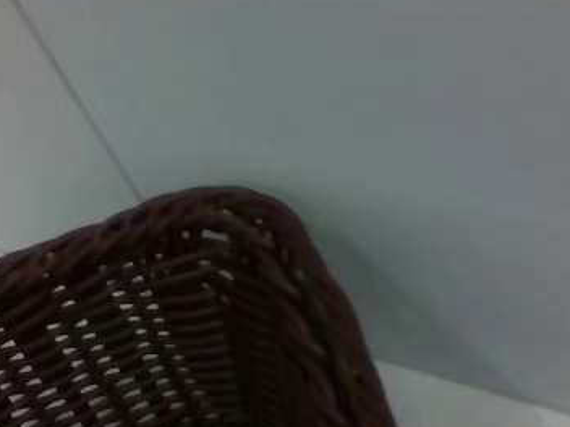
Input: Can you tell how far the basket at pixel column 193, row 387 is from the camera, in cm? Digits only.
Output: 36.5
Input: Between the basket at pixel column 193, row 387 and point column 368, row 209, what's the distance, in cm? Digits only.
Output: 11.1
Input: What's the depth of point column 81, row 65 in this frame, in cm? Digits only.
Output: 30.9
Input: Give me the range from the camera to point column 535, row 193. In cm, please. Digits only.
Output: 26.1
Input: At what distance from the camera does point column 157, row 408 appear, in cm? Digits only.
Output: 37.0
